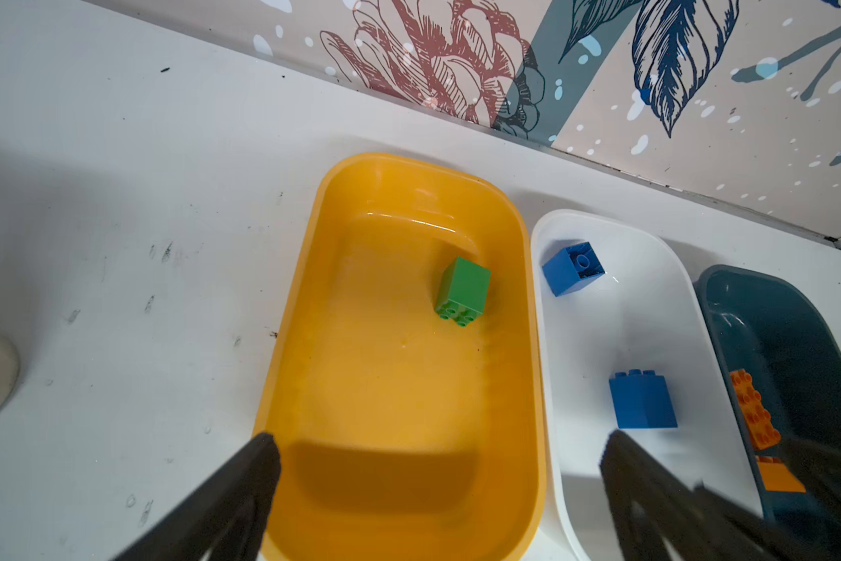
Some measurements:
Q: For a narrow frame that holds only half the photo, right or left, which half should go in so the blue brick at (641, 397) is excluded?
A: left
Q: A graduated filter darkens the photo progressively toward its bottom edge. Which of the green lego at (464, 282) or the blue brick at (641, 397) gets darkened more?
A: the blue brick
Q: Of the two ends of the x-interval covering the blue brick at (641, 397) and the green lego at (464, 282), which, right or left, is set by the green lego at (464, 282)?
A: left
